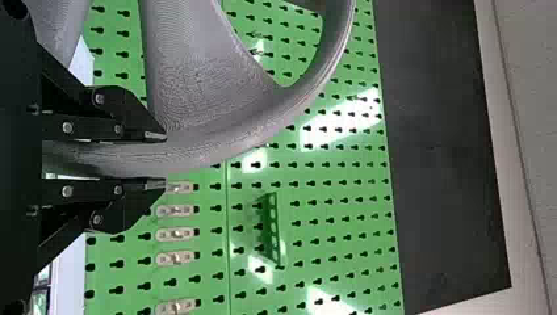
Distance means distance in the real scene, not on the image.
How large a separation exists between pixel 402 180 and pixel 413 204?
0.09m

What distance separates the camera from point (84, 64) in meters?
0.54

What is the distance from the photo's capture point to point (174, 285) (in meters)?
0.59

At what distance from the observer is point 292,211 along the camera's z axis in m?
0.72

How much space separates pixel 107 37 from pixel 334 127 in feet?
1.94

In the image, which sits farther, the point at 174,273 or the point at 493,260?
the point at 493,260

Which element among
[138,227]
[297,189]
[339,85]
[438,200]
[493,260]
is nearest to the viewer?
[138,227]

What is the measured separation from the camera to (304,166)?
2.454 ft

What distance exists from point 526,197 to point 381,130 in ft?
2.96

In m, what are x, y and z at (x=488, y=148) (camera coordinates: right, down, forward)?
(0.846, -0.046, 1.141)

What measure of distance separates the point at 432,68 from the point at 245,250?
0.96 m

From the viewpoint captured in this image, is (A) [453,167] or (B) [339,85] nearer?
(B) [339,85]

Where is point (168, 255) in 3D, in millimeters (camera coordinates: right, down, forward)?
(-234, 201, 596)

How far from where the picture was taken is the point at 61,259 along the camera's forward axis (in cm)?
42.2

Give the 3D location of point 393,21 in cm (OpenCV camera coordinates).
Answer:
(41.4, -50.7, 102.7)

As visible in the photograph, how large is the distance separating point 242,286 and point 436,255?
2.303 ft

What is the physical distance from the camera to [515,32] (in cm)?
129.8

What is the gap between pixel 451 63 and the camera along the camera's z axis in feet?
3.68

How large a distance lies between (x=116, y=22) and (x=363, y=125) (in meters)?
0.68

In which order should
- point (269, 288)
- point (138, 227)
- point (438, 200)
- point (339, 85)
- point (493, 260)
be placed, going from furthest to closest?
point (493, 260)
point (438, 200)
point (339, 85)
point (269, 288)
point (138, 227)

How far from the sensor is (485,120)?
1.16 metres

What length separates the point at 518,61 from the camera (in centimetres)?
128.7

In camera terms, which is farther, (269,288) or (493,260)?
(493,260)
